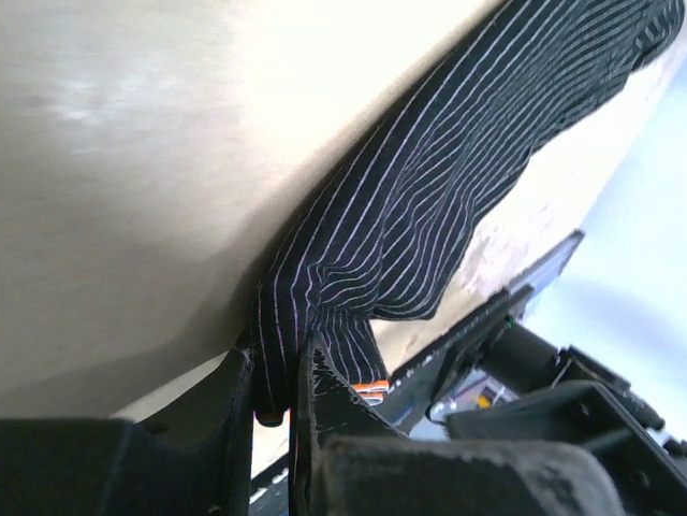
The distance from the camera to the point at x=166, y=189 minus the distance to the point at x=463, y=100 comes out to -63 mm.
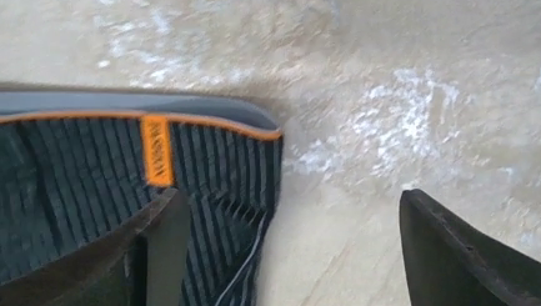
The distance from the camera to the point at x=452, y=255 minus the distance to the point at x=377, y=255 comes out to -145 mm.
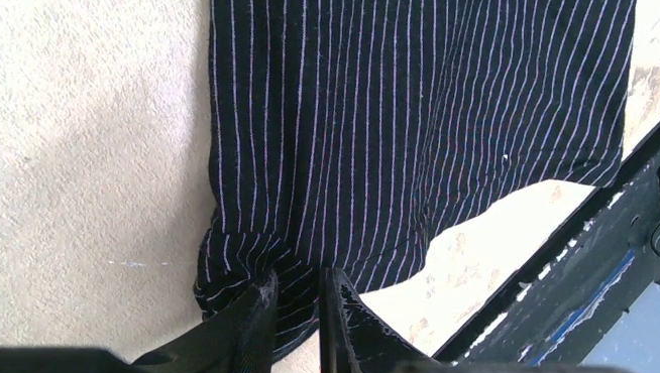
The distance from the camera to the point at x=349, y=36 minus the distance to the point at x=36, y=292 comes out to 26 mm.
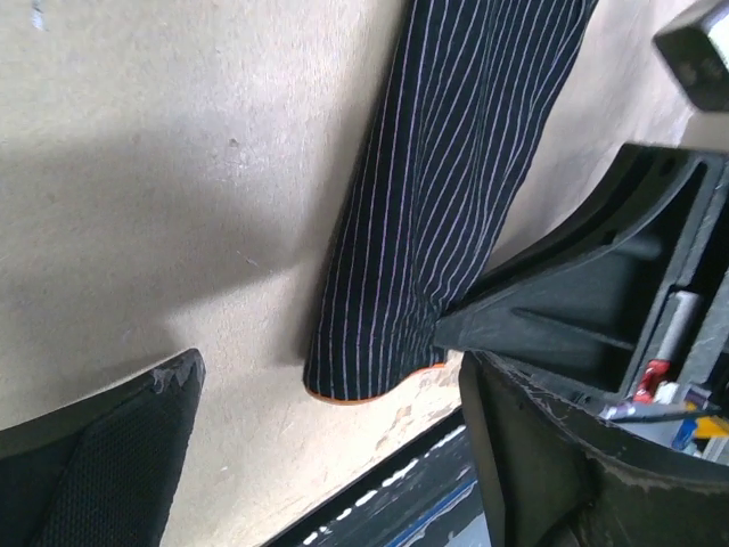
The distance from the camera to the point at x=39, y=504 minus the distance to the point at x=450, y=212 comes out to -114 mm.
